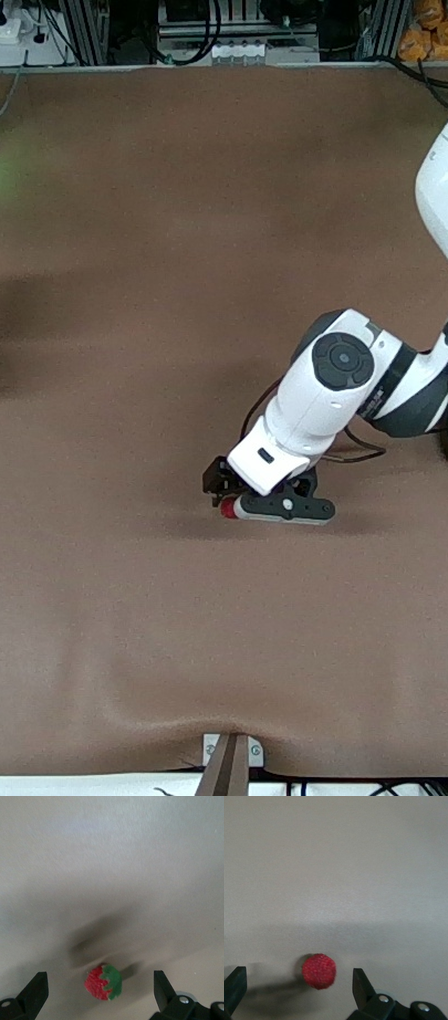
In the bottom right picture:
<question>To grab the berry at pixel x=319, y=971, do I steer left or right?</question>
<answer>right</answer>
